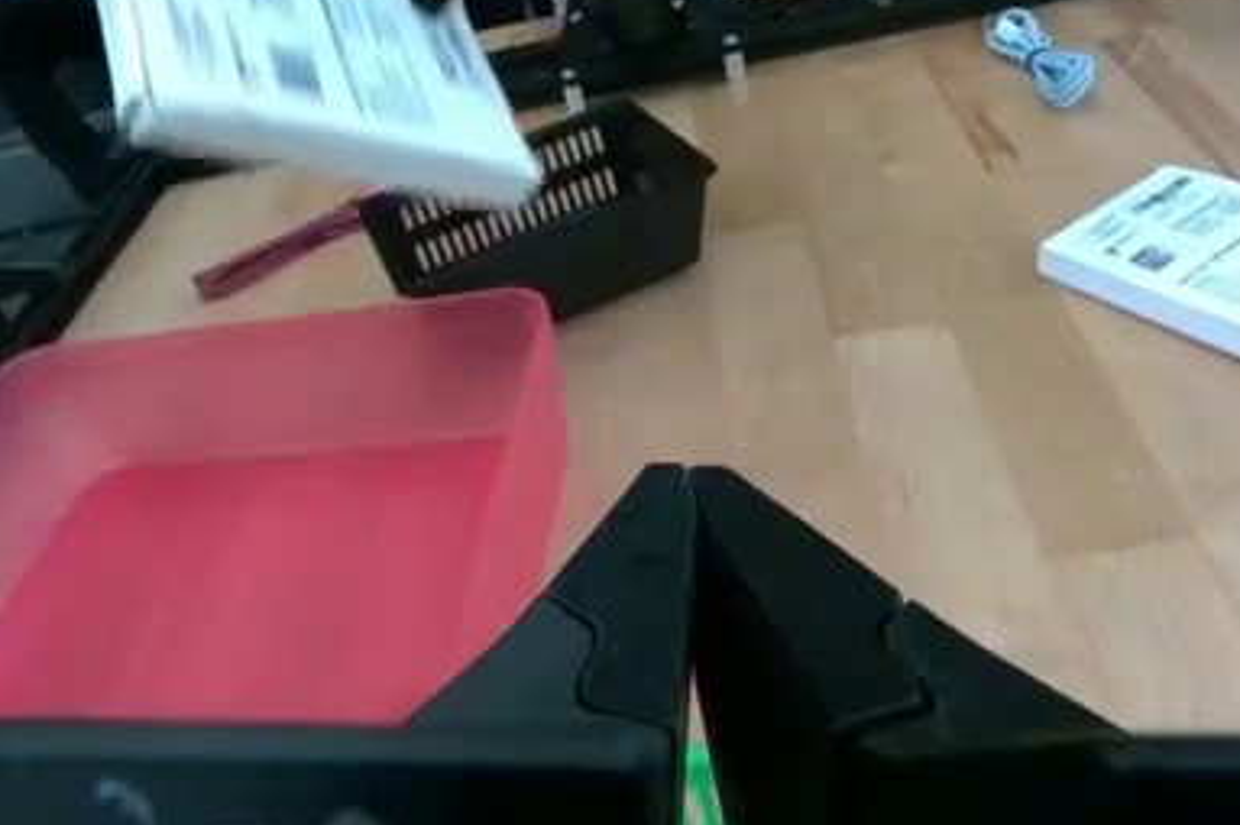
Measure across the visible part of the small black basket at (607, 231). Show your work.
Physical span ≈ 15.8 cm
Edges: (397, 288), (708, 159)
Span in the image = √((708 - 397)² + (288 - 159)²) = 337 px
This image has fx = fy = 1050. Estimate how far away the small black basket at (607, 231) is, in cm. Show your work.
Distance from the camera = focal length × physical span / span in the image = 1050 × 15.8 / 337 = 49.2 cm
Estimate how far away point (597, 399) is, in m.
0.451
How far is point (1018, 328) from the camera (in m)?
0.425
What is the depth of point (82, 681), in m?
0.385
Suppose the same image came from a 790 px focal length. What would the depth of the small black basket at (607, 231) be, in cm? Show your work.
Distance from the camera = focal length × physical span / span in the image = 790 × 15.8 / 337 = 37.0 cm
